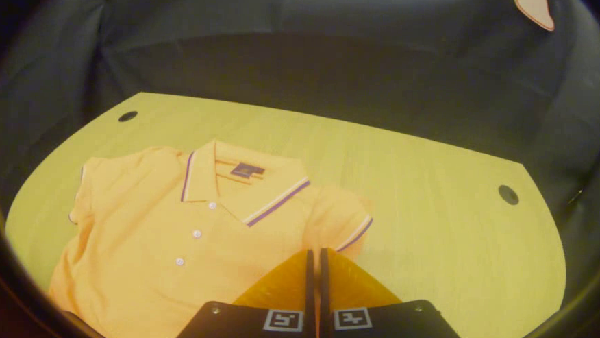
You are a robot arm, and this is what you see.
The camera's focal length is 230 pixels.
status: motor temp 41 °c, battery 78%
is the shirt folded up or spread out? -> spread out
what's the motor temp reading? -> 41 °c
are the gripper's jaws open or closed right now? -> they're closed, or very nearly, with just a thin gap between them.
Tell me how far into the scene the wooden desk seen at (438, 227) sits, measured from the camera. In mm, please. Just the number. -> 215
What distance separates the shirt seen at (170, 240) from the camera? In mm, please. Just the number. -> 193
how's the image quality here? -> a bit soft and hazy
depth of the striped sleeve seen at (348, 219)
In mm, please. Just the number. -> 205
